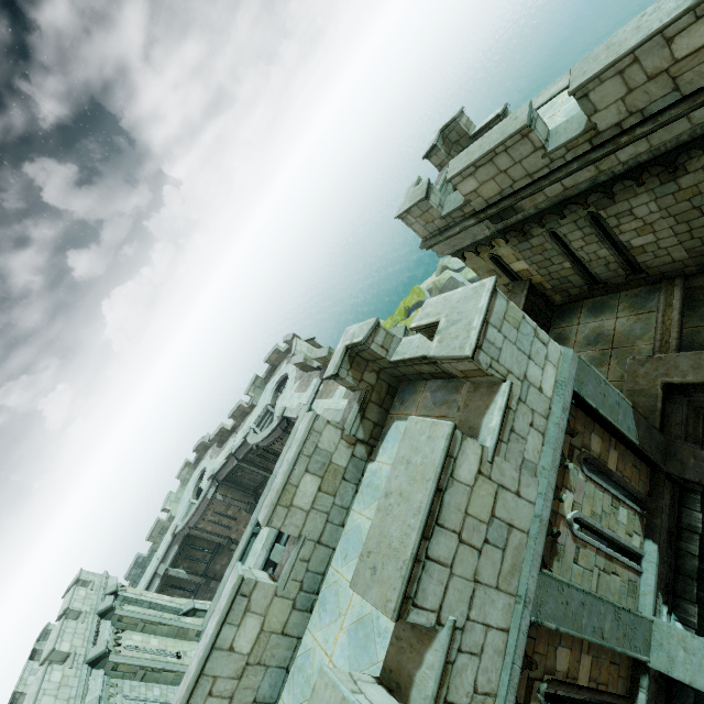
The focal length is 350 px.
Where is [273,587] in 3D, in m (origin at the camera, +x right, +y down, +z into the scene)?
(-1.38, 4.14, 6.18)

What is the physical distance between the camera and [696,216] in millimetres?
7570

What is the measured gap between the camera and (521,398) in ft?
15.9

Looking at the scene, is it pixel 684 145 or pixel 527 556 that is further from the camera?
pixel 684 145

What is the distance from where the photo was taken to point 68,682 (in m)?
12.8

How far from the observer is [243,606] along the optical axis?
5883 mm

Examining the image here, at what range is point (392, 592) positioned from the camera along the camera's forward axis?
3482mm

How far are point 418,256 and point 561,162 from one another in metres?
73.9

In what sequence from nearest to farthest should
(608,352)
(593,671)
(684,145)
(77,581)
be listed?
(593,671), (684,145), (608,352), (77,581)

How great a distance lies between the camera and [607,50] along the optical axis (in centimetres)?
590

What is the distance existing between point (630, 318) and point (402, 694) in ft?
33.3

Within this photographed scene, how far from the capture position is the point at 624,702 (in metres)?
5.55

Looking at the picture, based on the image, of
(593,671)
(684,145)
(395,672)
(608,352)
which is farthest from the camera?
(608,352)

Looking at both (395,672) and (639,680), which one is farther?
(639,680)

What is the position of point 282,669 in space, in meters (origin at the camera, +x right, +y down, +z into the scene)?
(-1.21, 5.49, 6.09)

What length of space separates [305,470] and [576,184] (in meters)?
8.40

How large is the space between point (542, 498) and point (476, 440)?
4.24 ft

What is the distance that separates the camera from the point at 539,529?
462cm

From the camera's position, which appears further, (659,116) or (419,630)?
(659,116)

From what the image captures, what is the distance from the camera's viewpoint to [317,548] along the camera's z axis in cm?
665

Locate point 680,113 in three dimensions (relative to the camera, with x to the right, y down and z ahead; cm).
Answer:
(556, -404, 596)

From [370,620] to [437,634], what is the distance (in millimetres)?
2070

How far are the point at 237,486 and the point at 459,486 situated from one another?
35.4 meters
